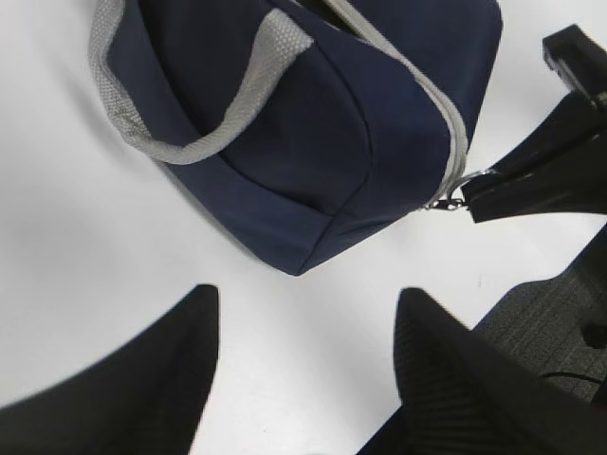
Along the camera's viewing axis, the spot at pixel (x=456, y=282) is 15.7 in out.
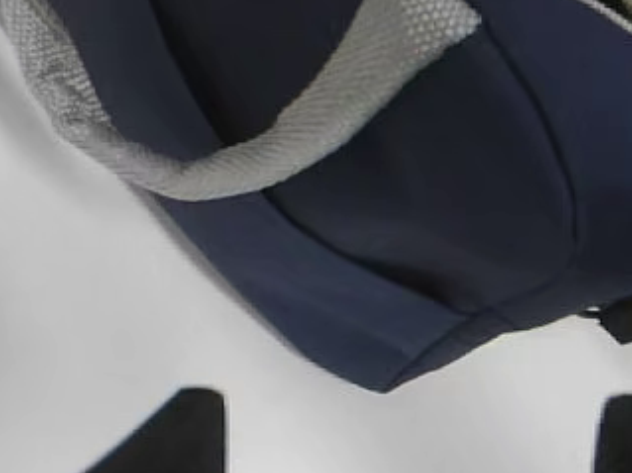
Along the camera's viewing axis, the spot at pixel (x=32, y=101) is 14.9 in out.
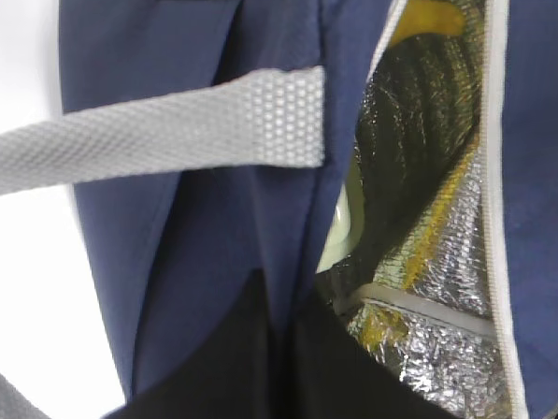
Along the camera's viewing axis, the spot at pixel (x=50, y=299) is 10.4 in out.
